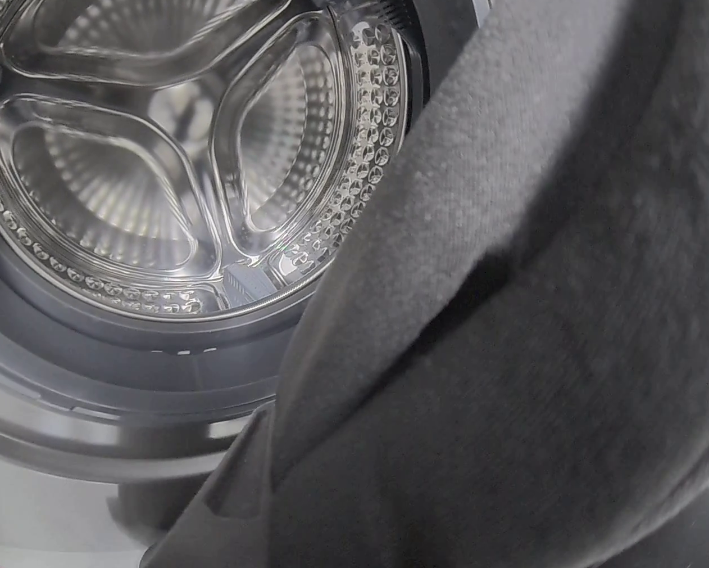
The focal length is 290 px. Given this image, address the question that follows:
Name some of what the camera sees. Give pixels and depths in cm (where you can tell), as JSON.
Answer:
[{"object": "drum", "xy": [173, 102], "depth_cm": 25.5}, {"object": "cloth", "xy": [555, 274]}]

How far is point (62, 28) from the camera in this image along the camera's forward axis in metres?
0.139

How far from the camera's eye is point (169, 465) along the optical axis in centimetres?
15.3

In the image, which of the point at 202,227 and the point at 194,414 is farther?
the point at 202,227

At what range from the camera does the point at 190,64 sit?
244mm

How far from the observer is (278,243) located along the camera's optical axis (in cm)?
43.9

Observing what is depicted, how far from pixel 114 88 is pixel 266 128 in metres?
0.209

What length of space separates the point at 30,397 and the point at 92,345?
0.052 metres

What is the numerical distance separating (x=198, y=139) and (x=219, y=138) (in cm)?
2.7

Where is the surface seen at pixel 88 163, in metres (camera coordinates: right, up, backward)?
(-0.317, 0.144, -0.238)

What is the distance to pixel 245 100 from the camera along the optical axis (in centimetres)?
31.0

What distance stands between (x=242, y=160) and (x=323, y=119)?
14.3 cm

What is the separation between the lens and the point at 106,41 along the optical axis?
178mm

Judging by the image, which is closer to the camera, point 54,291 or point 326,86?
point 54,291

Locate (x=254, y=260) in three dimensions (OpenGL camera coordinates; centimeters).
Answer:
(-15.3, 3.5, -43.0)

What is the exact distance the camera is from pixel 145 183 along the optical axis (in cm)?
29.1

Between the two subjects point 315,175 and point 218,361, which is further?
point 315,175

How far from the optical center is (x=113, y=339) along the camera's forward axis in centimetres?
14.3
